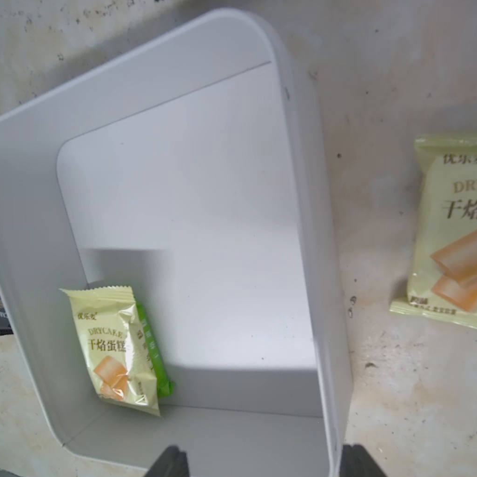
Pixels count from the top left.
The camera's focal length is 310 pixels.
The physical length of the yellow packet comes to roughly 78 mm.
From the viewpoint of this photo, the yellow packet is 194 mm away.
